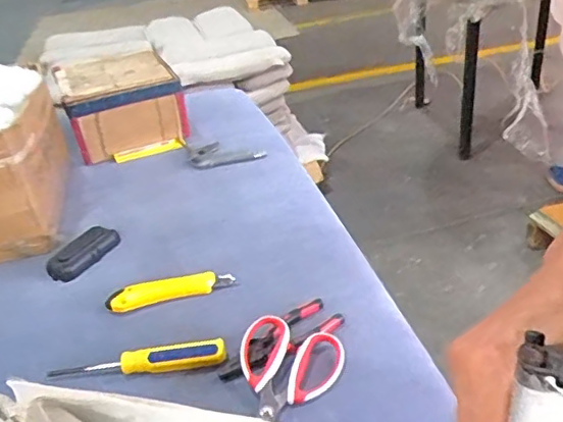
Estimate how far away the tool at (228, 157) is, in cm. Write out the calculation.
Opposite edges: (188, 160), (266, 152)
Physical size across the view ≈ 14.4 cm
Apparent size = sqrt((266 - 188)^2 + (160 - 152)^2) = 78 px
Focal length ≈ 580 px
Depth = focal length * physical size / apparent size = 580 * 14.4 / 78 = 107.1 cm
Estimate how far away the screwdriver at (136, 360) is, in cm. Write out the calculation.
Opposite edges: (46, 374), (226, 351)
Physical size across the view ≈ 20.0 cm
Apparent size = sqrt((226 - 46)^2 + (374 - 351)^2) = 181 px
Depth = focal length * physical size / apparent size = 580 * 20.0 / 181 = 64.1 cm
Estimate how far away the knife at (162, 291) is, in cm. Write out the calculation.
Opposite edges: (105, 304), (232, 275)
Physical size across the view ≈ 16.7 cm
Apparent size = sqrt((232 - 105)^2 + (304 - 275)^2) = 130 px
Depth = focal length * physical size / apparent size = 580 * 16.7 / 130 = 74.5 cm
